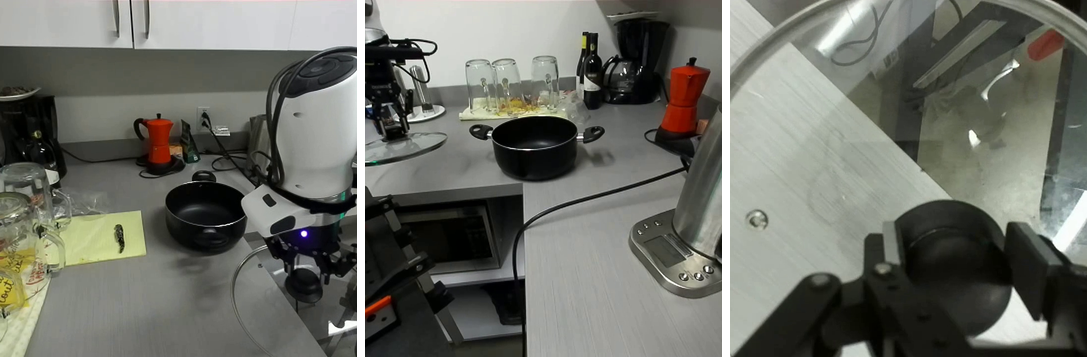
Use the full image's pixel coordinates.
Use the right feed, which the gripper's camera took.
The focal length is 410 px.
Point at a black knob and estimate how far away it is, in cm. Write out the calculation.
Pixel: (958, 279)
Opposite edges: (910, 210), (1007, 304)
Apparent size = √((1007 − 910)² + (304 − 210)²) = 135 px
Actual size ≈ 5.3 cm
Depth = focal length × actual size / apparent size = 410 × 5.3 / 135 = 16.1 cm
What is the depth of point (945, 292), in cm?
15.2
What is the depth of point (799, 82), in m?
0.300
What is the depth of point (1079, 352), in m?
0.091
